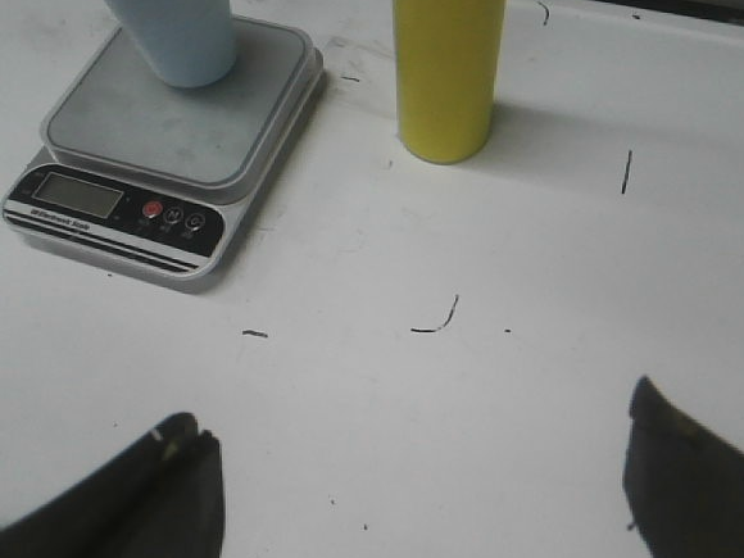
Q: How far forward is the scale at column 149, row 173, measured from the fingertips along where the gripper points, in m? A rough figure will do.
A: Along the tool axis, the scale at column 149, row 173 sits beyond the tool tip by 0.29m.
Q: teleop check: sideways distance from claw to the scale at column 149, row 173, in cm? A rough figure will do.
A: Taken left-right from the claw, the scale at column 149, row 173 is located 16cm left.
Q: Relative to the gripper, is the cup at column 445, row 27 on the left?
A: no
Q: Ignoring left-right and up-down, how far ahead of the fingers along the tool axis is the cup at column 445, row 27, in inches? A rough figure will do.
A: Only counting the approach direction, the cup at column 445, row 27 is forward of the fingertip plane by 10in.
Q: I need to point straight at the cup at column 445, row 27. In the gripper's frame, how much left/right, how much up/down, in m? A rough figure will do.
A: Aligning the claw with the cup at column 445, row 27 in the gripper frame takes 0.02m right and 0.08m up.
